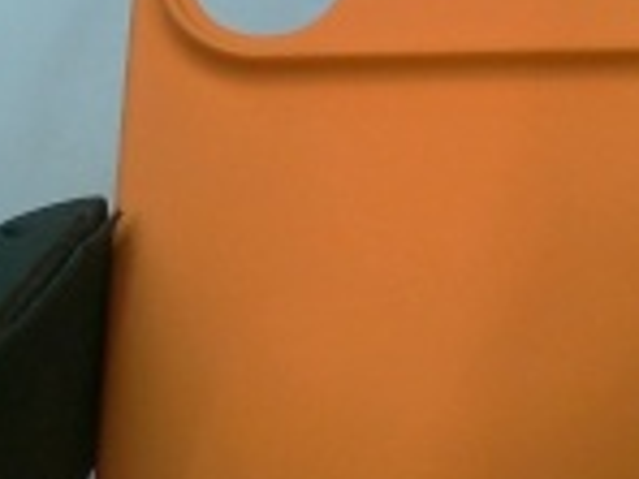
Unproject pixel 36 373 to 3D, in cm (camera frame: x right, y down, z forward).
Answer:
(-2.2, 1.1, 7.6)

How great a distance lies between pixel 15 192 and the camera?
21.4cm

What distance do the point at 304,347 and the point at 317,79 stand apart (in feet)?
0.09

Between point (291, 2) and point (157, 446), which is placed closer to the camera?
point (157, 446)

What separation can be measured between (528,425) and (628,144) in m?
0.03

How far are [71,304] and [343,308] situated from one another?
24mm

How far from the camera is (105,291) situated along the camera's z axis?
0.09 meters

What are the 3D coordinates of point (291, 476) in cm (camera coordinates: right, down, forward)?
(-0.2, 2.0, 8.0)

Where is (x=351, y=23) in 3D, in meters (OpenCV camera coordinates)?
(0.003, -0.021, 0.092)

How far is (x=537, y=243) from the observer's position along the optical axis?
0.280 feet

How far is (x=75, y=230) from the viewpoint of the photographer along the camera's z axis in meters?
0.09

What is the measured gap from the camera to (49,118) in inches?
8.75

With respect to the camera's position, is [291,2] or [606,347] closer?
[606,347]

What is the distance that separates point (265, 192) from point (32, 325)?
0.03 m

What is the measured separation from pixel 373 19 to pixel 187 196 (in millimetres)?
25

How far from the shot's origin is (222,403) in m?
0.08

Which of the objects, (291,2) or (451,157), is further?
(291,2)

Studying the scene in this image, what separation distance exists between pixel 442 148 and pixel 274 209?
0.02m

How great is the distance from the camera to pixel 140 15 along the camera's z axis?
95 mm

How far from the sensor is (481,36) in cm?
9.1

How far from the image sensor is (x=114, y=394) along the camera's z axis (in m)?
0.09
